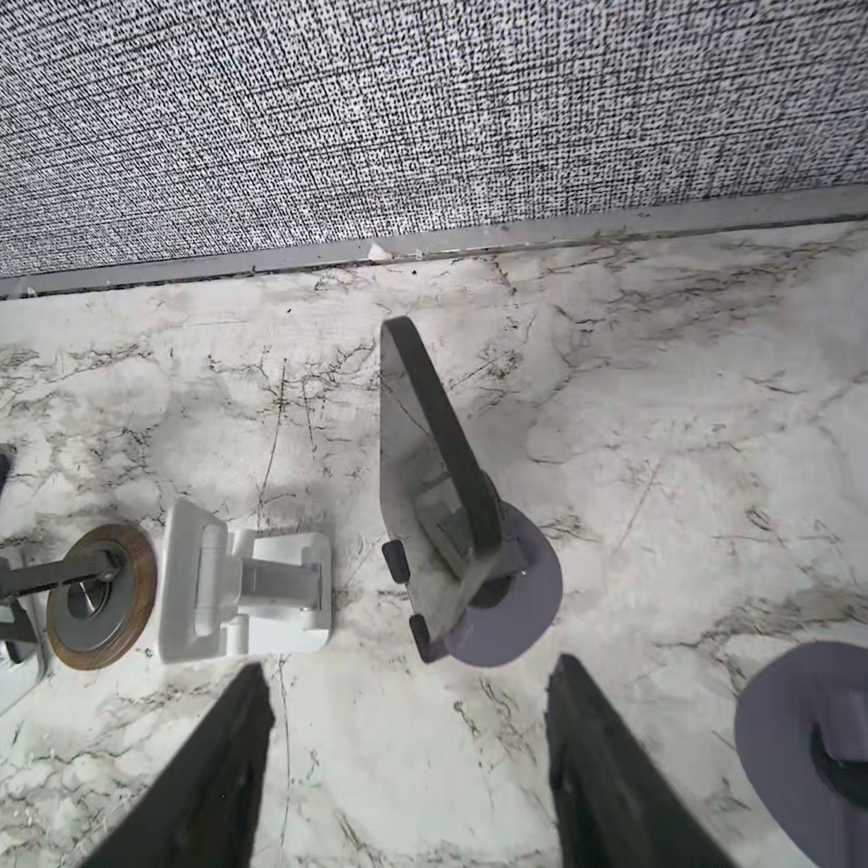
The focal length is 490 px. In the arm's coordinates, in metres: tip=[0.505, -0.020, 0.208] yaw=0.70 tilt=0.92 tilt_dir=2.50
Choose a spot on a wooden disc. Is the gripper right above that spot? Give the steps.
Wooden disc: pixel (118, 534)
Going straight down, the gripper lands at: (486, 661)
Gap right in the image: about -0.263 m
Gap up in the image: about 0.079 m
Image right, in the arm's axes = (cos(yaw), sin(yaw)) = (cos(0.70), sin(0.70)) = (0.765, 0.644)
Image up, in the arm's axes = (-sin(yaw), cos(yaw)) = (-0.644, 0.765)
Move = gap right * image right + gap up * image up = -0.263 * (0.765, 0.644) + 0.079 * (-0.644, 0.765) = (-0.252, -0.109) m
New position = tip + move = (0.505, -0.020) + (-0.252, -0.109) = (0.253, -0.129) m
Distance to move = sqrt((-0.252)^2 + (-0.109)^2) = 0.275 m
Lined up (within 0.02 m)? 0.275 >= 0.02, so no
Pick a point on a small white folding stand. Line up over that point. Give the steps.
Small white folding stand: pixel (244, 586)
Going straight down, the gripper lands at: (486, 661)
Gap right in the image: about -0.104 m
Gap up in the image: about 0.033 m
Image right, in the arm's axes = (cos(yaw), sin(yaw)) = (cos(0.70), sin(0.70)) = (0.765, 0.644)
Image up, in the arm's axes = (-sin(yaw), cos(yaw)) = (-0.644, 0.765)
Move = gap right * image right + gap up * image up = -0.104 * (0.765, 0.644) + 0.033 * (-0.644, 0.765) = (-0.101, -0.042) m
New position = tip + move = (0.505, -0.020) + (-0.101, -0.042) = (0.404, -0.062) m
Distance to move = sqrt((-0.101)^2 + (-0.042)^2) = 0.109 m
Lined up to begin with (within 0.02 m)? 0.109 >= 0.02, so no
